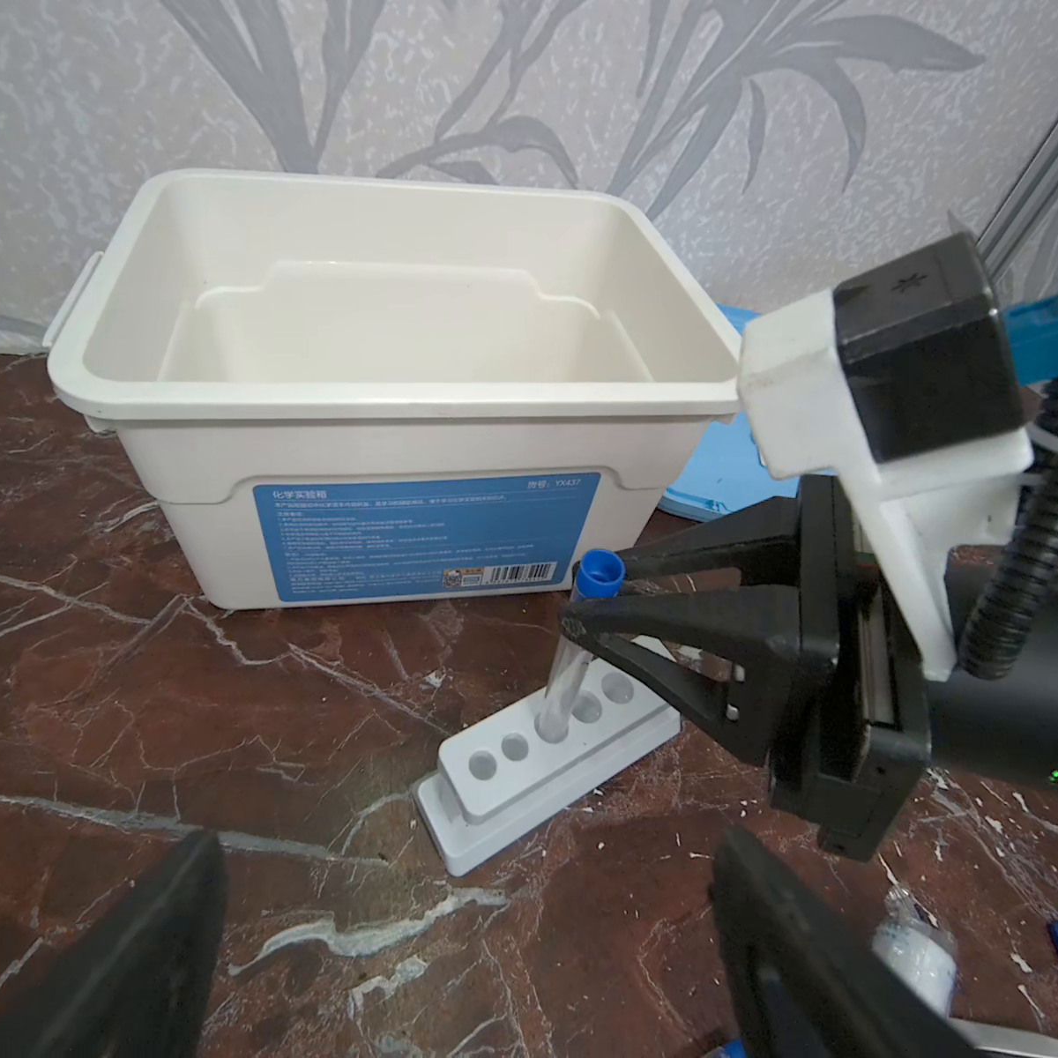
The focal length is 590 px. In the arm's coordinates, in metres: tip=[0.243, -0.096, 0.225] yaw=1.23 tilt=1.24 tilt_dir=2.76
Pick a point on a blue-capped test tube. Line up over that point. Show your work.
Blue-capped test tube: pixel (561, 677)
Going straight down, the gripper lands at: (404, 1045)
Gap right in the image ≈ 0.057 m
Gap up in the image ≈ 0.108 m
Image right, in the arm's axes = (cos(yaw), sin(yaw)) = (cos(1.23), sin(1.23)) = (0.334, 0.942)
Image up, in the arm's axes = (-sin(yaw), cos(yaw)) = (-0.942, 0.334)
Move = gap right × image right + gap up × image up = 0.057 × (0.334, 0.942) + 0.108 × (-0.942, 0.334) = (-0.083, 0.090) m
Target = tip + move = (0.243, -0.096) + (-0.083, 0.090) = (0.160, -0.006) m
Distance to move = √((-0.083)² + 0.090²) = 0.122 m
Lined up already (within 0.02 m)? 0.122 ≥ 0.02, so no
